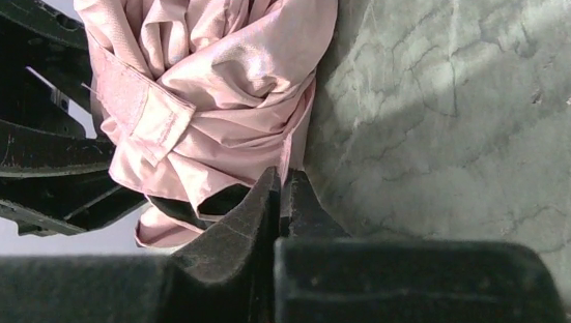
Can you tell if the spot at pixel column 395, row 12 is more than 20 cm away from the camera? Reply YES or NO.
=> NO
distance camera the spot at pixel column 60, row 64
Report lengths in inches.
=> 7.9 in
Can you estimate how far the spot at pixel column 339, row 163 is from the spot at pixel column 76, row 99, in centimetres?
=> 15.0 cm
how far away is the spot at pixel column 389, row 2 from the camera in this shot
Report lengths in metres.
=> 0.108 m
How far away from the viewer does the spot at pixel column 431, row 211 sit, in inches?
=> 4.0 in
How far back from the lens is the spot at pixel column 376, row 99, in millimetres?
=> 117 mm
